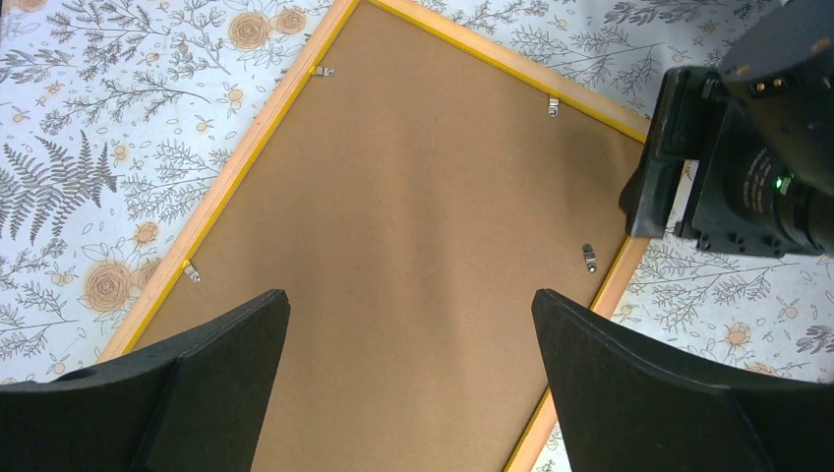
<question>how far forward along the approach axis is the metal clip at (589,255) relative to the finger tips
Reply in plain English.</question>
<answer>The approach-axis offset between the TCP and the metal clip at (589,255) is 5.3 inches.</answer>
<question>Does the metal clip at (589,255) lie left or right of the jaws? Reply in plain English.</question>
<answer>To center on the metal clip at (589,255), the arm must translate right.</answer>
